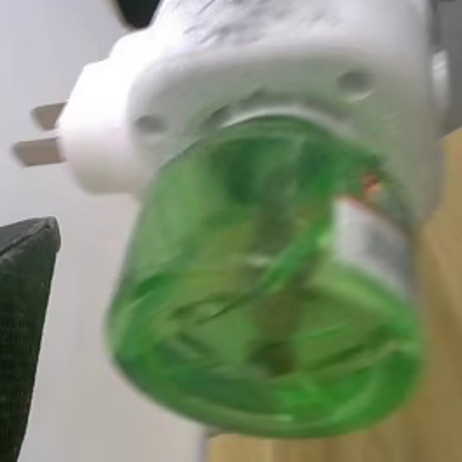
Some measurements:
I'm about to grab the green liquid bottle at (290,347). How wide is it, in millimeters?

40 mm.

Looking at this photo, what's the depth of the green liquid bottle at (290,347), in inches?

3.7 in.

